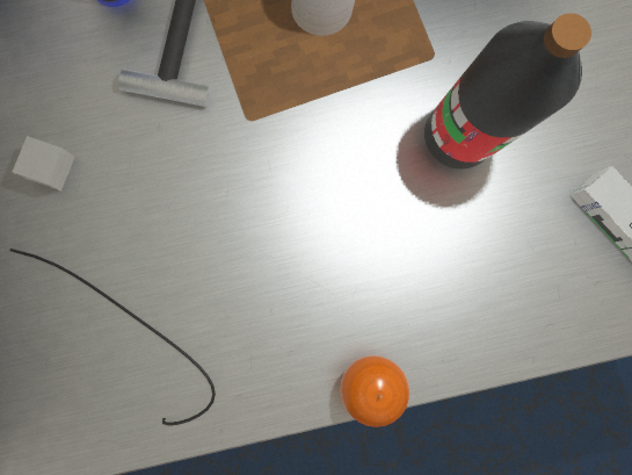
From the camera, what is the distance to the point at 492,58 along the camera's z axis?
567 mm

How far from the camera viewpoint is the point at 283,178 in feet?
2.600

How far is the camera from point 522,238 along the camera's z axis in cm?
80.2

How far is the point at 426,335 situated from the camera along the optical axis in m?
0.784

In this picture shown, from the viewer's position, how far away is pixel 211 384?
761mm

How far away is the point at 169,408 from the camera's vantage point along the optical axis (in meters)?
0.759

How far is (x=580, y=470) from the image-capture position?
156.2cm

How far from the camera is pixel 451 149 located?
2.436 ft
